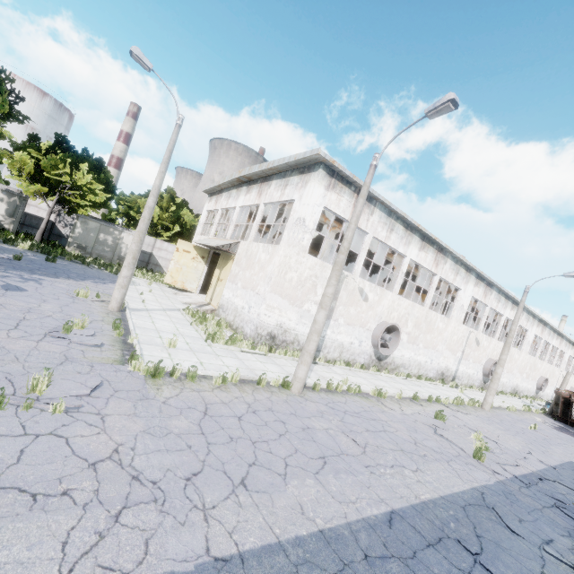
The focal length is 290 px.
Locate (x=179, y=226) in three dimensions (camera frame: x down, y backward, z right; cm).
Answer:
(-738, -3500, -1307)

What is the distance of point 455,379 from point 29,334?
97.3 ft

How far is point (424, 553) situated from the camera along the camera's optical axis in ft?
15.7

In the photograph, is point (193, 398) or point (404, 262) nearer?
point (193, 398)

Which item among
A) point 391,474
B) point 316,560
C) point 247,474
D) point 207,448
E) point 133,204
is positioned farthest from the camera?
point 133,204

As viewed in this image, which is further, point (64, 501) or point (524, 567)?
point (524, 567)

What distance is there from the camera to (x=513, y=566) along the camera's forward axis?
17.1ft

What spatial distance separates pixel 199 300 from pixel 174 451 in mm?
17075

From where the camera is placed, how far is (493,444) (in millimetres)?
12172

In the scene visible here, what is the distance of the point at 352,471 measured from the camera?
6.49 metres

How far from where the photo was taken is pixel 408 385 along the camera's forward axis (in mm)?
18812

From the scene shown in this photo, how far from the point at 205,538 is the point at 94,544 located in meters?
1.28

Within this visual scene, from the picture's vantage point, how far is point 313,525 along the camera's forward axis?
457cm

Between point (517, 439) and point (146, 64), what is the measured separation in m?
24.1

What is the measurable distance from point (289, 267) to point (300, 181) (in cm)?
485

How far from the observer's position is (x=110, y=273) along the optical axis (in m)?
22.0

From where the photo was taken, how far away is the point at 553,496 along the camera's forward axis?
8898mm

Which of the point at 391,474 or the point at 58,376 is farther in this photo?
the point at 391,474

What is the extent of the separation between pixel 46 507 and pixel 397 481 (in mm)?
6680

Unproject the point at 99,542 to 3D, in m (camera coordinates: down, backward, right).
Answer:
(2.90, -3.26, -2.14)

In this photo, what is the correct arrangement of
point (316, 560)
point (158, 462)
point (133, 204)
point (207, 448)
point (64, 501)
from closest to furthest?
point (64, 501), point (316, 560), point (158, 462), point (207, 448), point (133, 204)

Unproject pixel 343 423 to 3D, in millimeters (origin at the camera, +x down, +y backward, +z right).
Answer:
(4270, -8961, 1778)

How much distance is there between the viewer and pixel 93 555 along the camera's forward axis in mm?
3113
